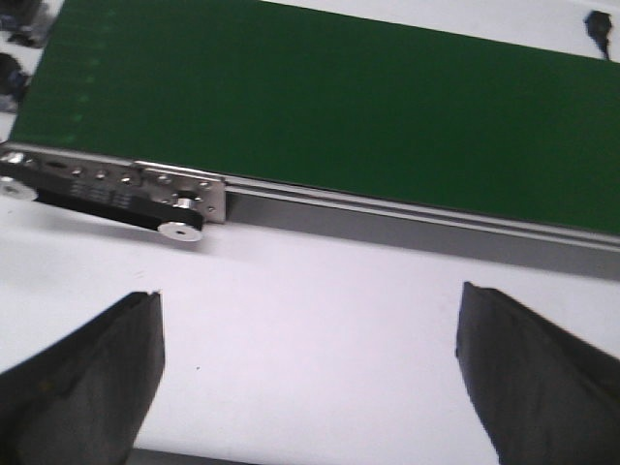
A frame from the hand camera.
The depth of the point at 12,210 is 0.335m.
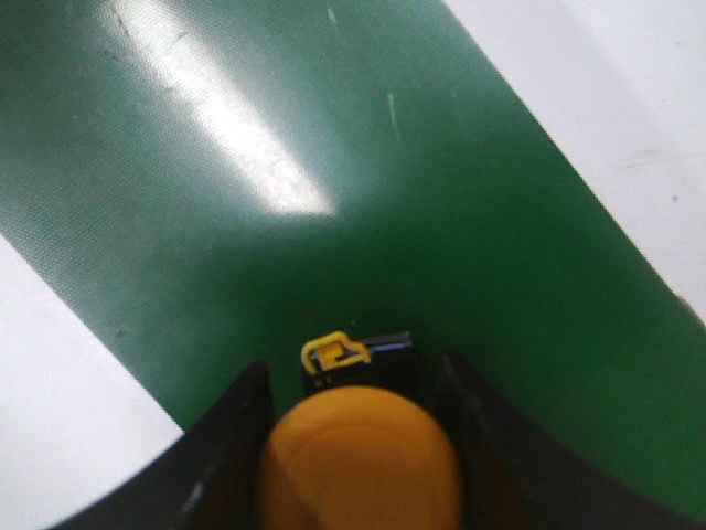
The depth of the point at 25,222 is 0.165m.
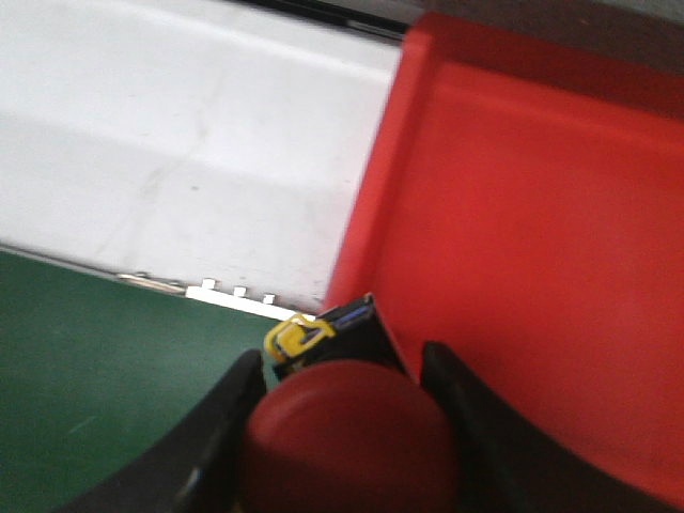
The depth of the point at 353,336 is 0.120m.
